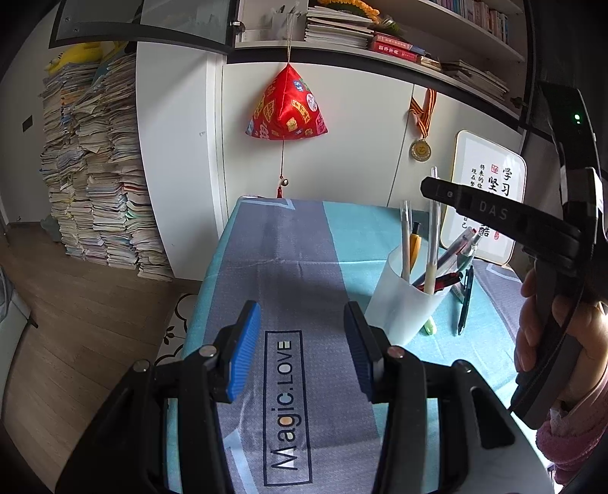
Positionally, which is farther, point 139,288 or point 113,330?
point 139,288

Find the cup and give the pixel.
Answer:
(402, 300)

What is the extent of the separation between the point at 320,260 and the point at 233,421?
0.241m

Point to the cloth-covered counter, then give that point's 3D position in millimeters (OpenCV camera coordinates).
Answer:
(288, 243), at (-26, -7, 359)

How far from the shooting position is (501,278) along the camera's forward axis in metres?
0.333

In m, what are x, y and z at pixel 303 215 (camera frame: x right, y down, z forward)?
(-0.005, -0.060, 0.429)

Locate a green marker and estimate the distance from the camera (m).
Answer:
(429, 326), 0.243 m

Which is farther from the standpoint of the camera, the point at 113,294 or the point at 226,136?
the point at 113,294

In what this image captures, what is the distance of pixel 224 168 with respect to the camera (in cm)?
63.7

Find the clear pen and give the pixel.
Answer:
[432,236]

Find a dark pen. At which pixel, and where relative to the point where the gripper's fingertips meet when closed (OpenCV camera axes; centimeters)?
(466, 300), offset (23.0, 4.0, 13.8)

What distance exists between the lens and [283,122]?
41.9 cm

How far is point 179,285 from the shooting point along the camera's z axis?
0.912 meters

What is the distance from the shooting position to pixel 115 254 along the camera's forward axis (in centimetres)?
87.5

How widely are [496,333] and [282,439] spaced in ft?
1.030

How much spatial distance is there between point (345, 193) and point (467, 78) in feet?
2.194

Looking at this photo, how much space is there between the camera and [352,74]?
47.4cm

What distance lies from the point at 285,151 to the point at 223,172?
0.199 m

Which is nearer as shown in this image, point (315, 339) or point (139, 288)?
point (315, 339)

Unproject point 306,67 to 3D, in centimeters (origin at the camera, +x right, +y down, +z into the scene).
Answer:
(0.3, -46.0, 46.3)

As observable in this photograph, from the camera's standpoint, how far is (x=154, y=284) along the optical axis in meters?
0.887

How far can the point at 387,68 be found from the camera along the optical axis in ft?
1.535
